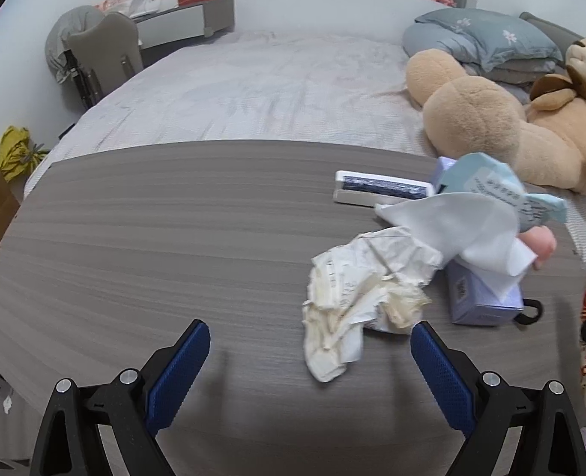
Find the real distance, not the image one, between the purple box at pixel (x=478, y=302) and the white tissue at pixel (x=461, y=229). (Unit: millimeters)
I'd say 46 millimeters.
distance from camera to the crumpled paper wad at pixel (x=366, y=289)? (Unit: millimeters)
Somewhere near 134 millimeters.
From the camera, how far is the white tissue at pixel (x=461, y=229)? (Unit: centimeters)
Roughly 12 centimeters from the viewpoint.
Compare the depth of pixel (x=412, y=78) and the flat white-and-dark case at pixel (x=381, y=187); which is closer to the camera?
Pretty sure it's the flat white-and-dark case at pixel (x=381, y=187).
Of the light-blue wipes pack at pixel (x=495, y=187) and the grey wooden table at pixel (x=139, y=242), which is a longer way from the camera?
That would be the grey wooden table.
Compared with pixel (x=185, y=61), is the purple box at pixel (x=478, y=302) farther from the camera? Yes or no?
no
